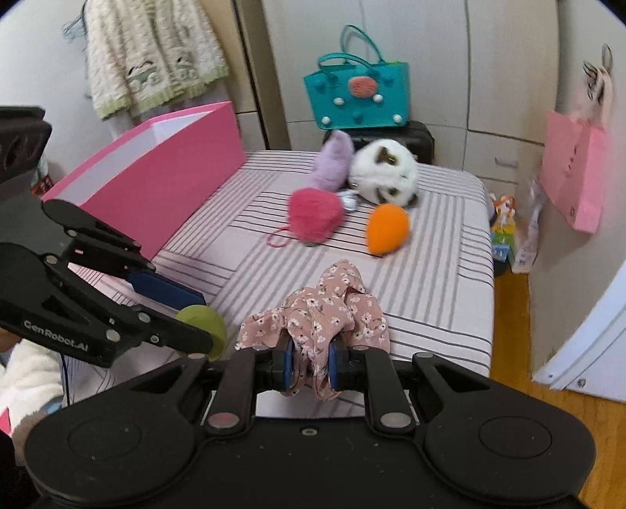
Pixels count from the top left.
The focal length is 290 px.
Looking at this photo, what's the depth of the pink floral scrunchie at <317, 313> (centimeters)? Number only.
13
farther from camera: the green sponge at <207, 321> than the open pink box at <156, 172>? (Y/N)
N
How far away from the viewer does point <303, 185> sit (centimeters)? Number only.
38
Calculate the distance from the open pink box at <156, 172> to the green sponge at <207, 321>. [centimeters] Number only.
21
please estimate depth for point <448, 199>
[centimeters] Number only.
32
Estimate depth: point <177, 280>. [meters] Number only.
0.28
